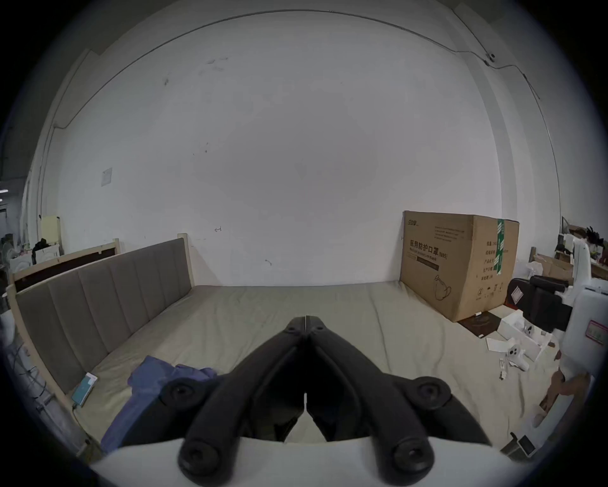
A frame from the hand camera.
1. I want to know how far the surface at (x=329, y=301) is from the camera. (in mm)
Approximately 953 millimetres
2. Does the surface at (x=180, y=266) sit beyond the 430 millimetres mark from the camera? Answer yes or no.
Yes
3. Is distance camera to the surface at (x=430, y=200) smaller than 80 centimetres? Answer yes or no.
No
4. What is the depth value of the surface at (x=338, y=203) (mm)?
Approximately 1107 millimetres
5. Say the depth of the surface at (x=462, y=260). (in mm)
Approximately 598 millimetres
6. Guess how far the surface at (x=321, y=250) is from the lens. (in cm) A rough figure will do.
Approximately 115 centimetres
